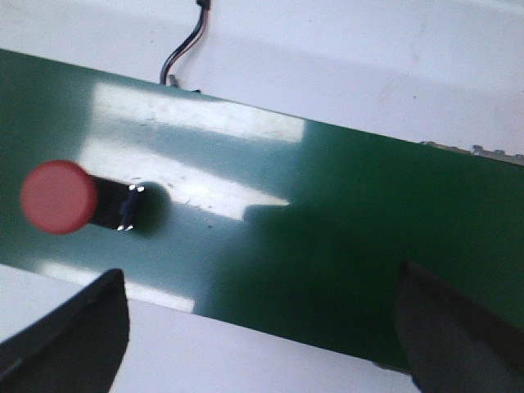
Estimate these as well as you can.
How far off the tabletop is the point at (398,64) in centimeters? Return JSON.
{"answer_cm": 0.0}

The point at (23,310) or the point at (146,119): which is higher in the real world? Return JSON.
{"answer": "point at (146,119)"}

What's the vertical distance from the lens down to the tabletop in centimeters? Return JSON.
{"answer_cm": 33.9}

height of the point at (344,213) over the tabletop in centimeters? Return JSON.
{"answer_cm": 6.8}

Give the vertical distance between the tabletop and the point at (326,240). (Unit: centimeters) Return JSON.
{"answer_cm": 6.8}

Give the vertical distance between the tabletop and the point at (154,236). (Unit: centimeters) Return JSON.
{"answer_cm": 6.8}

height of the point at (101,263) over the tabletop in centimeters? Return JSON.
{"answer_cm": 6.8}

